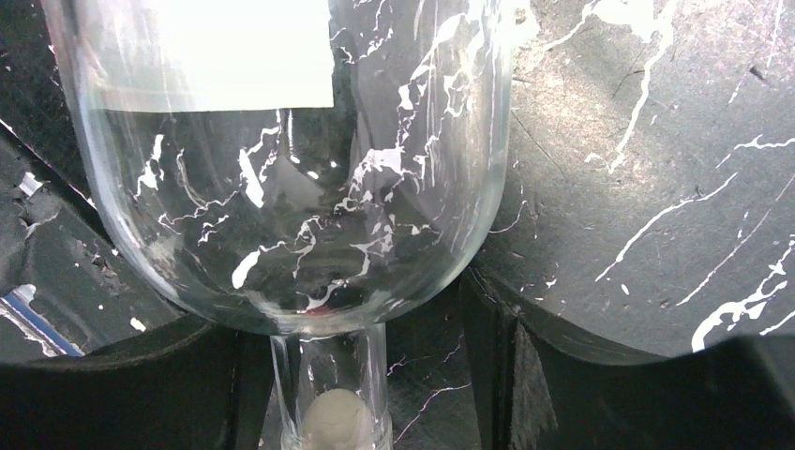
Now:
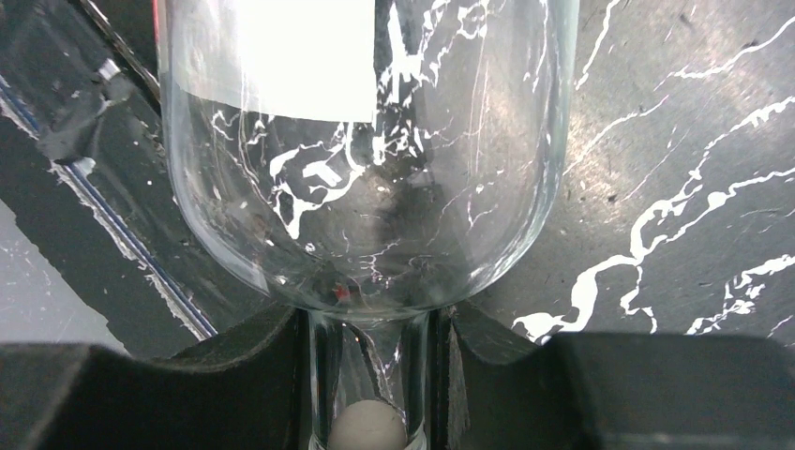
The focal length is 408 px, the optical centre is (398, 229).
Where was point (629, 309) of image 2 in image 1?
hidden
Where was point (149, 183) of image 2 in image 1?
[100, 307]
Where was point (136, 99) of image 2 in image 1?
[67, 216]
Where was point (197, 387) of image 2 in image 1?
on the gripper
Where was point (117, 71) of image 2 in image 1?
[39, 186]
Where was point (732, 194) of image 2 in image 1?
out of view
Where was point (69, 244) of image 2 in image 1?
hidden
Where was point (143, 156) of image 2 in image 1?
[88, 278]
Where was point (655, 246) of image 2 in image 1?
hidden
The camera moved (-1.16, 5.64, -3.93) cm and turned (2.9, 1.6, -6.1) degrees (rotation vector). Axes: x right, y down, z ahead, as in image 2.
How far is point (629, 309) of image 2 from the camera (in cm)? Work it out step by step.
Same point in image 1: hidden, so can't triangulate
Depth by eye: about 19.6 cm
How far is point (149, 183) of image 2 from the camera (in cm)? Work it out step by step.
Same point in image 1: (100, 307)
Lens distortion: small
Without the rotation = (100, 307) rotated by (-2.9, -1.6, 6.1) degrees = (71, 297)
Parallax in y = 297 - 183 = 114 px
Pixels from centre = 297 - 229 = 68 px
Depth = (focal length * move down - pixels from centre * move ahead) / parallax = (408 * 5.64 - 68 * (-3.93)) / 114 = (2301.12 - (-267.24)) / 114 = 2568.36 / 114 = 22.5 cm
